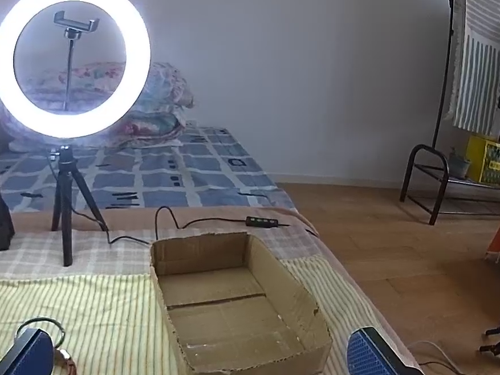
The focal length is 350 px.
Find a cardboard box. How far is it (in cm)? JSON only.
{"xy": [247, 329], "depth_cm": 44.7}
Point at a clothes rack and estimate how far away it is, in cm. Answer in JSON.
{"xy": [443, 180], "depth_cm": 150.6}
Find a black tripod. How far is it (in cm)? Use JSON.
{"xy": [69, 172], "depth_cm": 57.6}
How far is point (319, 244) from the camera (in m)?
0.691
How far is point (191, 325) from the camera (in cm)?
44.6
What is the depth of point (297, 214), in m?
0.802
